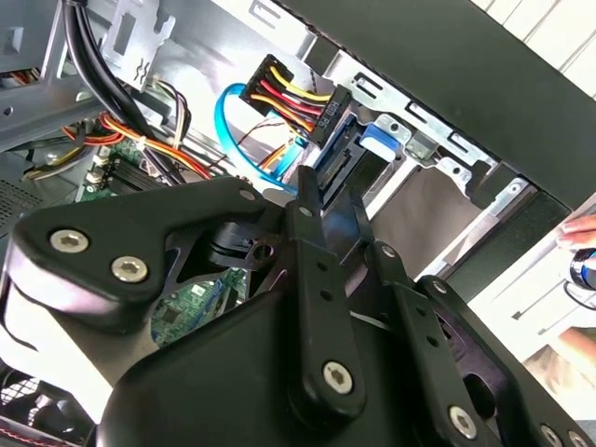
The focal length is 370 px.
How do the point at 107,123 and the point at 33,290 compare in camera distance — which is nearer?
the point at 33,290

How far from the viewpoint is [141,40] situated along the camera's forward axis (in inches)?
9.62

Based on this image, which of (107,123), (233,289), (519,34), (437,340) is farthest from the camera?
(233,289)

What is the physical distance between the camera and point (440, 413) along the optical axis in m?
0.066

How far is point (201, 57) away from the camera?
302 millimetres

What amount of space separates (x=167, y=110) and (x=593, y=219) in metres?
0.385

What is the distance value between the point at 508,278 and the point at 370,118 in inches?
12.07

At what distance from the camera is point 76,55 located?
0.187 meters

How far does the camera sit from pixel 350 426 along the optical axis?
64 millimetres

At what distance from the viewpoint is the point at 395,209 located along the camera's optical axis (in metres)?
0.316

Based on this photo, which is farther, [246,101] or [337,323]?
[246,101]

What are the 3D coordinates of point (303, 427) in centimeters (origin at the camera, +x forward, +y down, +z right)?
(6.2, 3.5, 0.1)

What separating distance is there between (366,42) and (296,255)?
88 mm

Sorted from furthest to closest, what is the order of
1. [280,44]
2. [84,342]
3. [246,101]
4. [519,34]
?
[519,34]
[246,101]
[280,44]
[84,342]

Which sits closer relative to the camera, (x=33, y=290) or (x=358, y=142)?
(x=33, y=290)

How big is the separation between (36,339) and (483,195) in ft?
0.542

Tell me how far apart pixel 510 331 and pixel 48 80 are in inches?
18.93

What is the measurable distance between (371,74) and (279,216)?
6.9cm

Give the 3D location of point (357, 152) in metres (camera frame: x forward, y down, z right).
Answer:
(0.173, -0.032, 0.028)

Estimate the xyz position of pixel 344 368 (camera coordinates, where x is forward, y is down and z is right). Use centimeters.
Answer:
(6.7, 2.7, 0.9)

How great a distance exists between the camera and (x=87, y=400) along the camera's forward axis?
0.210 ft

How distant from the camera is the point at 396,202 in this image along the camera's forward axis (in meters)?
0.324

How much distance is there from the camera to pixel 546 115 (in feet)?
0.457
